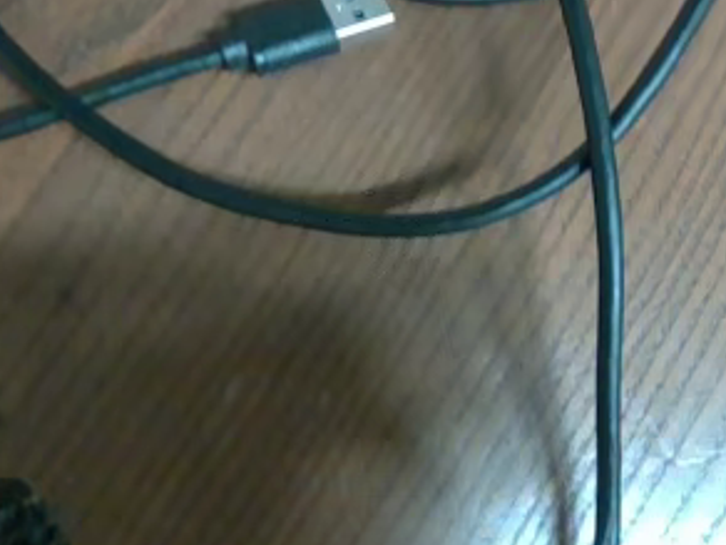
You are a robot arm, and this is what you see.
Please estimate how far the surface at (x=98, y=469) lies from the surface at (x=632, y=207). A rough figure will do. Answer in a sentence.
The vector from the surface at (x=98, y=469) to the surface at (x=632, y=207) has a length of 12cm.
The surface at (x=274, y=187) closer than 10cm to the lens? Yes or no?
no
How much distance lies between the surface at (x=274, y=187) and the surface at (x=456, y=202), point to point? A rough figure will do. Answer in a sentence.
A string stretched from the surface at (x=274, y=187) to the surface at (x=456, y=202) would measure 4cm.
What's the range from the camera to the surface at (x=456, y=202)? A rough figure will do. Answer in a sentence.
From the viewpoint of this photo, the surface at (x=456, y=202) is 17cm away.
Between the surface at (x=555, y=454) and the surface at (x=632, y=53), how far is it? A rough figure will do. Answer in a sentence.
The Euclidean distance from the surface at (x=632, y=53) to the surface at (x=555, y=454) measures 9cm.
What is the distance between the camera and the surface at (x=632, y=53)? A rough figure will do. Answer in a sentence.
The depth at the surface at (x=632, y=53) is 18cm.
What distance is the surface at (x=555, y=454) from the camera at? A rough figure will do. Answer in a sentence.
From the viewpoint of this photo, the surface at (x=555, y=454) is 16cm away.
